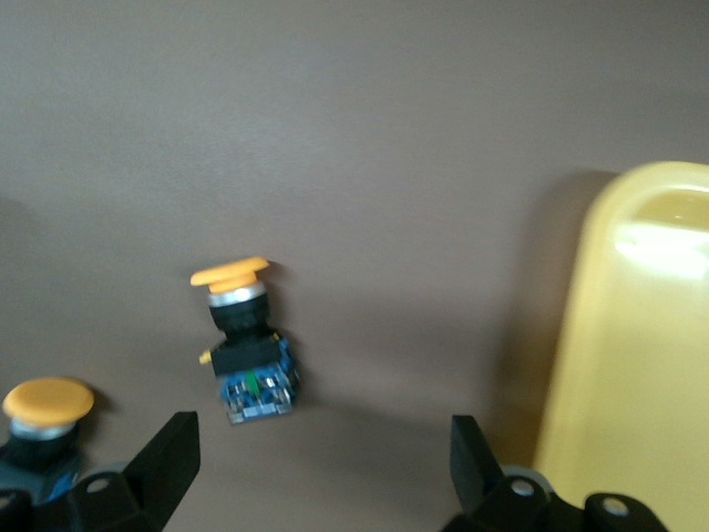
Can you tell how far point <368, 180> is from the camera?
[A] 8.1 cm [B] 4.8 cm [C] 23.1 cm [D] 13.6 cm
C
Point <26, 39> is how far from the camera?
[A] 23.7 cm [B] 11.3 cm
A
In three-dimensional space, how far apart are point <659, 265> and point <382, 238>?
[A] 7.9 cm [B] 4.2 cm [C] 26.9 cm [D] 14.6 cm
D
